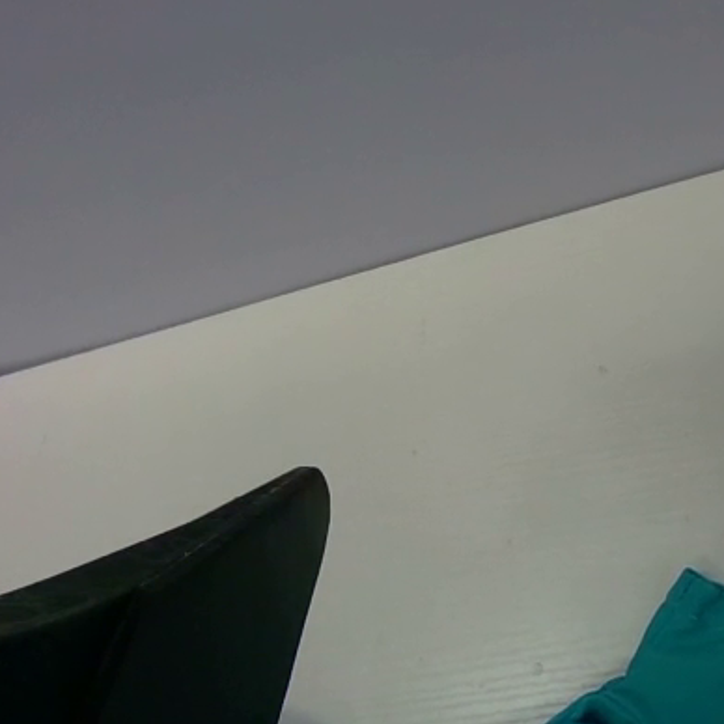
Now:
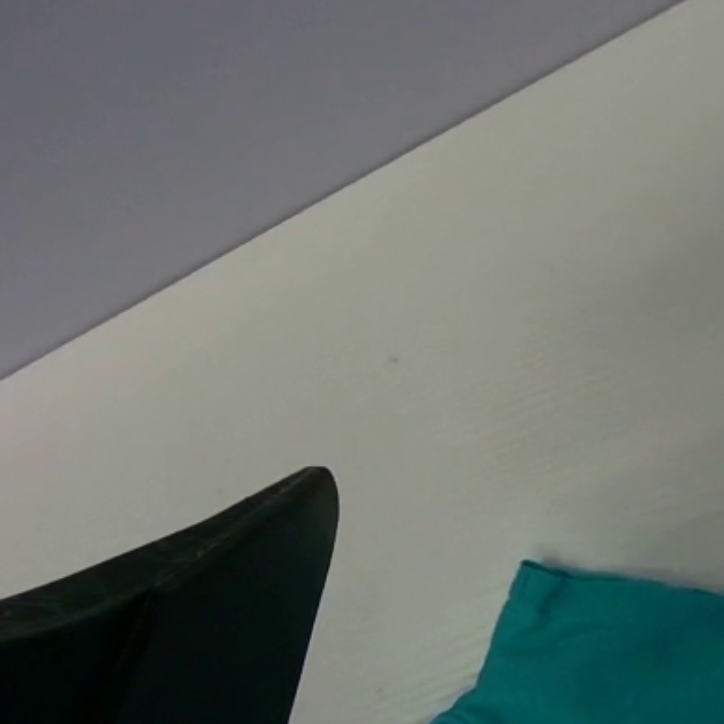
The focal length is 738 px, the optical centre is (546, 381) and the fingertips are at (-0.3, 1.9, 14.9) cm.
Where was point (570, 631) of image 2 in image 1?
[722, 639]
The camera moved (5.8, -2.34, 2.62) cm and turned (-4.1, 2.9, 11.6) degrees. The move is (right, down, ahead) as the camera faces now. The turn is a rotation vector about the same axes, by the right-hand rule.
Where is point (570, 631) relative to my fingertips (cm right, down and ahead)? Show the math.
In image 1: (722, 639)
Lens distortion: small
Corrected for the turn = (722, 639) rotated by (4.1, -2.9, -11.6) degrees = (721, 543)
Disparity in x = 721 - 570 = 151 px
Pixels from centre = 721 - 546 = 175 px
Depth = (focal length * move right - pixels from centre * move ahead) / disparity = (738 * 5.8 - 175 * 2.62) / 151 = (4280.4 - 458.5) / 151 = 3821.9 / 151 = 25.3 cm
Right of the camera = (x - centre x) * depth / focal length = (570 - 546) * 25.3 / 738 = 0.8 cm
Down from the camera = (y - centre y) * depth / focal length = (631 - 381) * 25.3 / 738 = 8.6 cm
From the fingertips = (right, down, depth) - fingertips = (0.8, 8.6, 25.3) - (-0.3, 1.9, 14.9) = (1.1, 6.7, 10.4) cm
Between the fingers? no
